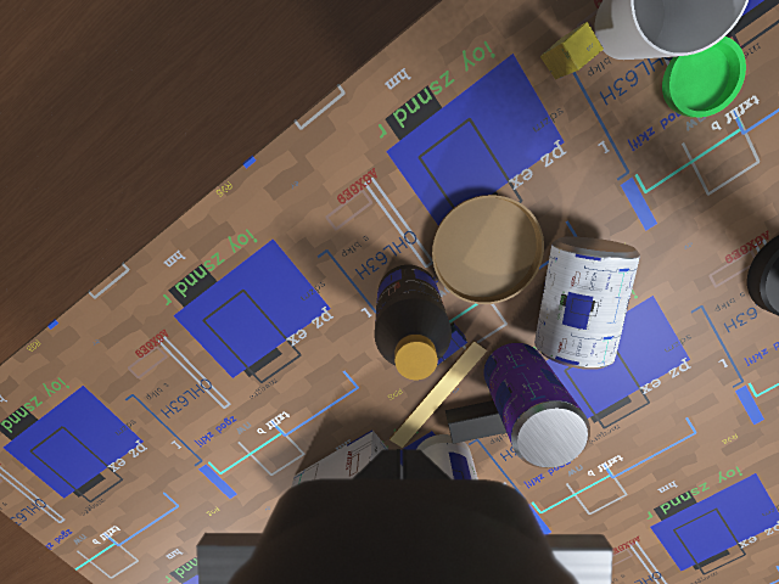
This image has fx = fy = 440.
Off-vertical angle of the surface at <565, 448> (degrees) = 90
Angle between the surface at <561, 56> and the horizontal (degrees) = 89
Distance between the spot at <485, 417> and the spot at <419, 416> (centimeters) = 7.3
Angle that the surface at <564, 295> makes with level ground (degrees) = 53
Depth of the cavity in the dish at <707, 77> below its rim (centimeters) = 1.1
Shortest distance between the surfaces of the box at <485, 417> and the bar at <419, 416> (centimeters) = 1.1
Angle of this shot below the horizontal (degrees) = 72
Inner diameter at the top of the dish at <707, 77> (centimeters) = 5.5
